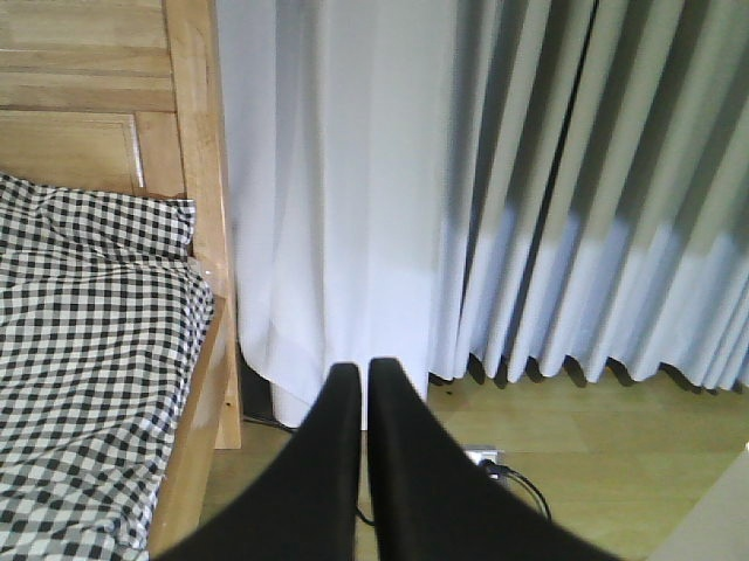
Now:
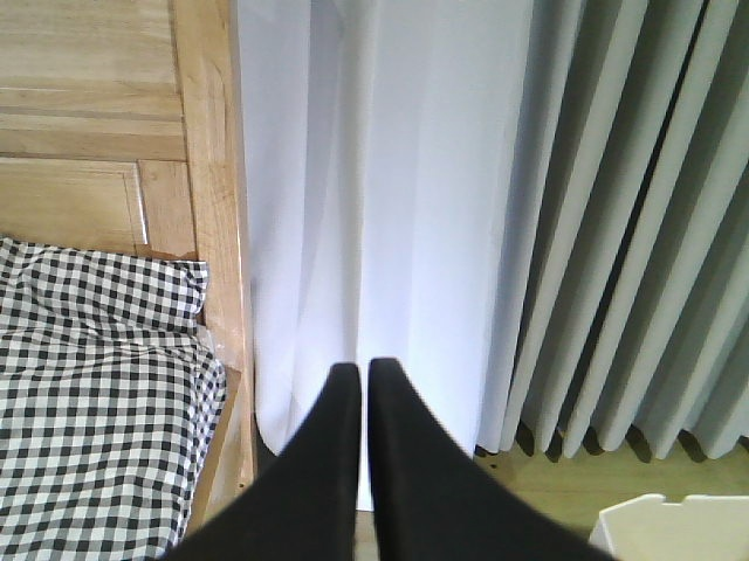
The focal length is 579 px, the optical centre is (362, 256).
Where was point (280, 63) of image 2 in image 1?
[252, 32]
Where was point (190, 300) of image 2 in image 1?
[181, 232]
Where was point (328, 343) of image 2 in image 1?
[299, 277]
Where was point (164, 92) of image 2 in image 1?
[156, 53]
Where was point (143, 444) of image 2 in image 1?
[150, 330]
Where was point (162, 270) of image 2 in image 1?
[156, 207]
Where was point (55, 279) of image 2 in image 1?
[67, 213]
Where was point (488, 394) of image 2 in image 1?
[441, 326]
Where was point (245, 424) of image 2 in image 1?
[229, 348]
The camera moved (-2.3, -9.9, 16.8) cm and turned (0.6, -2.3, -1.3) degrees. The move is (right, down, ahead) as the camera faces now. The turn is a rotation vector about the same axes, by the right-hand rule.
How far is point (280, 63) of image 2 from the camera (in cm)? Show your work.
Same point in image 1: (252, 32)
Lens distortion: small
Without the rotation = (252, 32) rotated by (-0.6, 2.3, 1.3) degrees = (281, 38)
Shift in y = 38 - 63 = -25 px
Pixels from centre = 38 - 256 = -218 px
Depth = (focal length × move down - pixels from centre × move ahead) / shift = (579 × (-9.9) - (-218) × 16.8) / (-25) = (-5732.1 - (-3662.4)) / (-25) = -2069.7 / (-25) = 82.8 cm
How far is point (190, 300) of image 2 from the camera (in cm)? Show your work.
Same point in image 1: (181, 232)
Lens distortion: small
Without the rotation = (181, 232) rotated by (-0.6, 2.3, 1.3) degrees = (207, 235)
Shift in y = 235 - 300 = -65 px
Pixels from centre = 235 - 256 = -21 px
Depth = (focal length × move down - pixels from centre × move ahead) / shift = (579 × (-9.9) - (-21) × 16.8) / (-65) = (-5732.1 - (-352.8)) / (-65) = -5379.3 / (-65) = 82.8 cm
